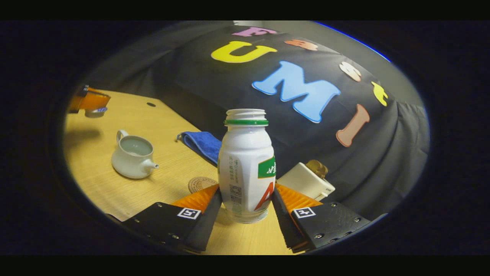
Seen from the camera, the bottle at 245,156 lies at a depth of 9.7 cm.
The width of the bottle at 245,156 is 5.1 cm.
